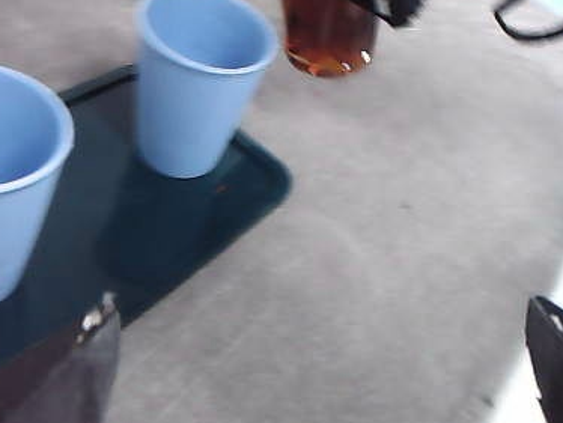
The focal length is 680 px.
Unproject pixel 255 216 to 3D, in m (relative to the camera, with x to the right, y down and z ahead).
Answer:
(-0.019, 0.003, 0.487)

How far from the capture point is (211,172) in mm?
503

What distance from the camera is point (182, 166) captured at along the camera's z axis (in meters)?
0.48

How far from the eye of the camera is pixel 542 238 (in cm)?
58.1

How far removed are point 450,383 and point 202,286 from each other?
6.80 inches

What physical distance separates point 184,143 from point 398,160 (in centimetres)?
21.3

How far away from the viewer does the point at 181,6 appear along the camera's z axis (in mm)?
454

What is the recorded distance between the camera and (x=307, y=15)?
43.6 centimetres

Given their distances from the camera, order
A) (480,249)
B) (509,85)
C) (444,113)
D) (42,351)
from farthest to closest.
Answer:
(509,85), (444,113), (480,249), (42,351)

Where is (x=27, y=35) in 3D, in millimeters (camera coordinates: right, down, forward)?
(-199, -139, 545)

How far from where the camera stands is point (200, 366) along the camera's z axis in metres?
0.40

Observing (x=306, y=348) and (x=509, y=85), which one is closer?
(x=306, y=348)

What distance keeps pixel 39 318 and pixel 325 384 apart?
16.8 cm

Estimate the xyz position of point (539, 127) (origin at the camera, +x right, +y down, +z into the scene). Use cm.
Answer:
(27.3, -8.9, 70.5)

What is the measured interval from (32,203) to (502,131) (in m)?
0.49

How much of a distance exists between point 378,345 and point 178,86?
21.0cm

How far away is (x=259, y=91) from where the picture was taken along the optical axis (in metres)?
0.59

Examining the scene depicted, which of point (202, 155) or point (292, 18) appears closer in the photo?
point (292, 18)

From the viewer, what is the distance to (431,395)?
1.442 feet

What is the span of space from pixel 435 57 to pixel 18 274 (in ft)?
1.67

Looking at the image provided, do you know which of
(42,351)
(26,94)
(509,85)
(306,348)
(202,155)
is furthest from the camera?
(509,85)

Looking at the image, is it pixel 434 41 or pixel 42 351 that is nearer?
pixel 42 351

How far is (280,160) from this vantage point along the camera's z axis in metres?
0.54
